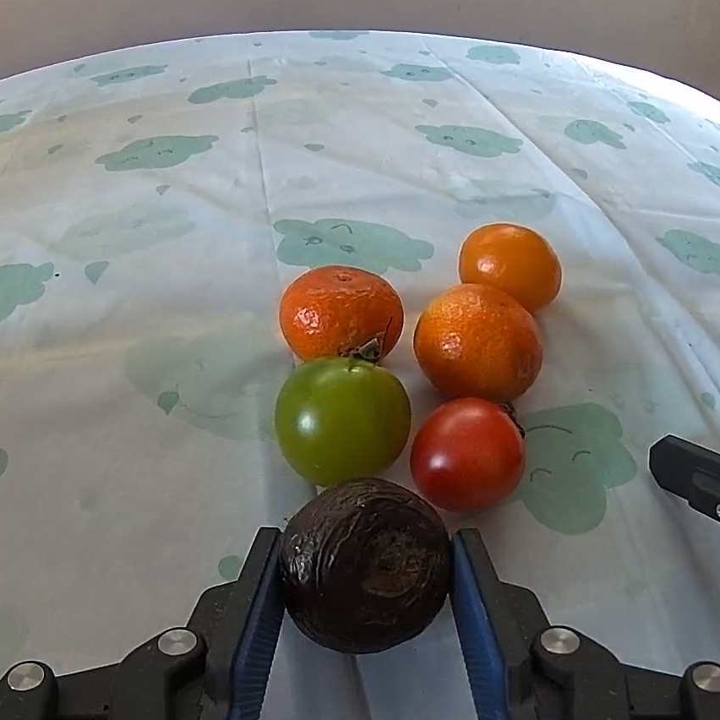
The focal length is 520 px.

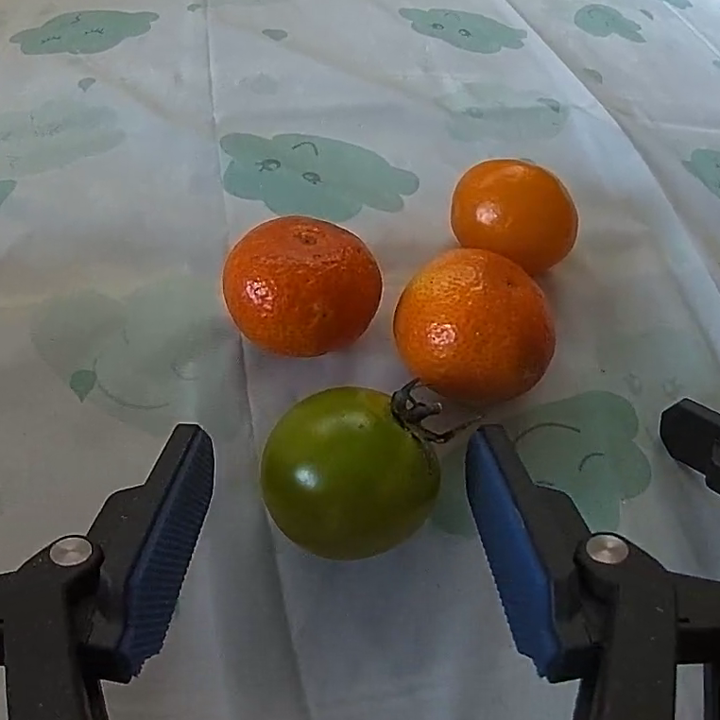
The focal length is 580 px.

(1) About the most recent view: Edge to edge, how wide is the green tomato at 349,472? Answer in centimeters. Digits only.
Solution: 3.5
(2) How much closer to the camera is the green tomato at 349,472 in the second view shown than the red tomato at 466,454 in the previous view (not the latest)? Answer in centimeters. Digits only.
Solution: 2.8
